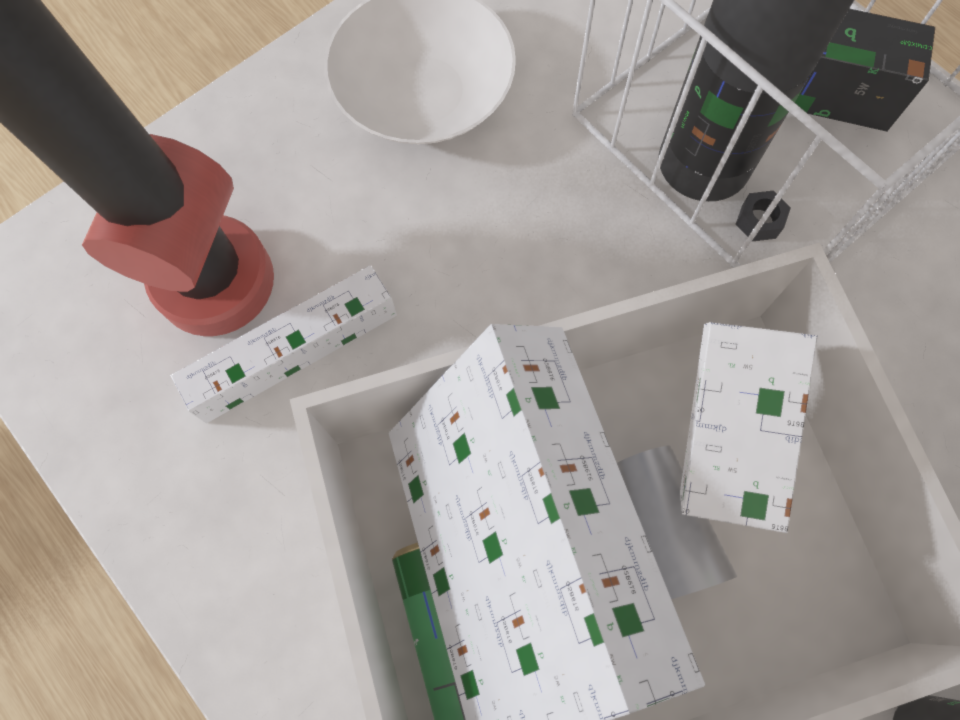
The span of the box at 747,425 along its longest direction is twelve centimetres.
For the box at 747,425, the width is seven centimetres.
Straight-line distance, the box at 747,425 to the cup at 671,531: eleven centimetres.
